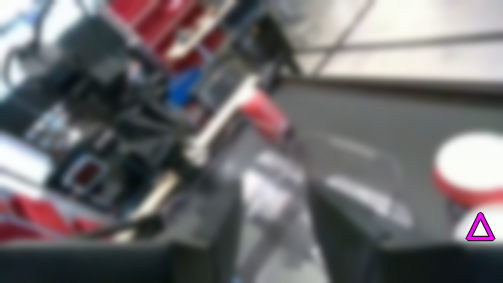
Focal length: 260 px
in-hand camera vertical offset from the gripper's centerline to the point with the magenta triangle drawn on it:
0.065 m down
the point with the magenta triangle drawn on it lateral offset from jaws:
0.154 m to the right
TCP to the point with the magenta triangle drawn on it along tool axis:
0.055 m
